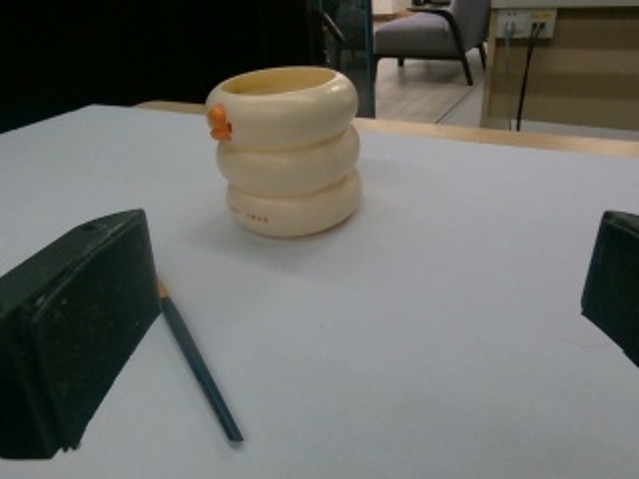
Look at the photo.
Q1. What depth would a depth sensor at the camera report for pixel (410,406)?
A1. 0.18 m.

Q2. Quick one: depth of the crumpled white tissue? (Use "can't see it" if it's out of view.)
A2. can't see it

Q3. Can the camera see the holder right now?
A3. Yes.

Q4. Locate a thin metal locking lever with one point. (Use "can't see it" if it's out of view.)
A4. can't see it

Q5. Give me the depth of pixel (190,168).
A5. 0.43 m.

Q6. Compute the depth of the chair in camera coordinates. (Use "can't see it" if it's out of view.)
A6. 2.92 m.

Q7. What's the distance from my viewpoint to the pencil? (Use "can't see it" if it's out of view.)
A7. 0.21 m.

